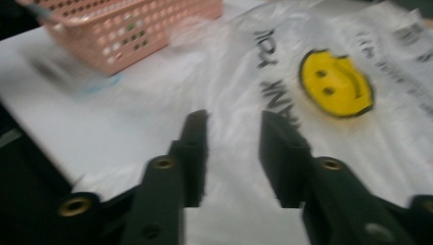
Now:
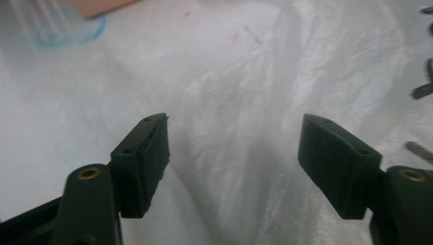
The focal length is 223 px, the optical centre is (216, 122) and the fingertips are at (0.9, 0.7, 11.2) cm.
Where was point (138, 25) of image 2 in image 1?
[136, 73]
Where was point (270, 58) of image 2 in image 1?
[203, 72]
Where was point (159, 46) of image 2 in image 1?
[150, 79]
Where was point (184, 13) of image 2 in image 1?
[158, 64]
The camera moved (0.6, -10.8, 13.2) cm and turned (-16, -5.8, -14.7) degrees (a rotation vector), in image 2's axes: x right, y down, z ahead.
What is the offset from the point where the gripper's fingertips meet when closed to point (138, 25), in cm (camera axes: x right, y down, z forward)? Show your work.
Same point in image 1: (136, 73)
Lens distortion: small
With the camera's turn undone = (136, 73) rotated by (16, 5.8, 14.7) degrees = (177, -14)
Disparity in x = 177 - 138 = 39 px
Pixels from centre = 177 - 216 = -39 px
Depth = (focal length · move right - pixels from centre · move ahead) / disparity = (223 · 0.6 - (-39) · 13.2) / 39 = (133.8 - (-514.8)) / 39 = 648.6 / 39 = 16.6 cm
Right of the camera = (x - centre x) · depth / focal length = (138 - 216) · 16.6 / 223 = -5.8 cm
Down from the camera = (y - centre y) · depth / focal length = (25 - 122) · 16.6 / 223 = -7.2 cm
From the fingertips = (right, down, depth) - fingertips = (-5.8, -7.2, 16.6) - (0.9, 0.7, 11.2) = (-6.7, -7.9, 5.4) cm
If I closed now, would that point be between the fingertips? no
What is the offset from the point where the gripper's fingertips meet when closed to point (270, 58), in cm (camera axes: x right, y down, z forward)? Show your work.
Same point in image 1: (203, 72)
Lens distortion: small
With the camera's turn undone = (203, 72) rotated by (16, 5.8, 14.7) degrees = (249, 2)
Disparity in y = 2 - 58 = -56 px
Pixels from centre = 2 - 122 = -120 px
Depth = (focal length · move down - pixels from centre · move ahead) / disparity = (223 · (-10.8) - (-120) · 13.2) / (-56) = (-2408.4 - (-1584)) / (-56) = -824.4 / (-56) = 14.7 cm
Right of the camera = (x - centre x) · depth / focal length = (270 - 216) · 14.7 / 223 = 3.6 cm
Down from the camera = (y - centre y) · depth / focal length = (58 - 122) · 14.7 / 223 = -4.2 cm
From the fingertips = (right, down, depth) - fingertips = (3.6, -4.2, 14.7) - (0.9, 0.7, 11.2) = (2.7, -4.9, 3.5) cm
If I closed now, would that point be between the fingertips? no
